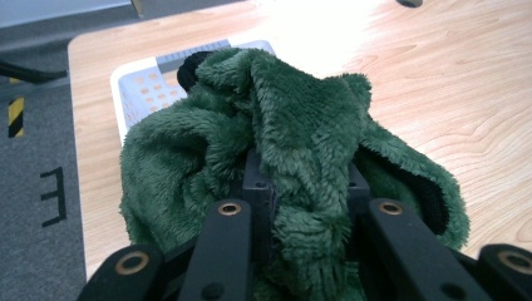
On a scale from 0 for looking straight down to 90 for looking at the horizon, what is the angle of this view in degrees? 28°.
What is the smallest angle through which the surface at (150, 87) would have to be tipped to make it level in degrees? 86°.
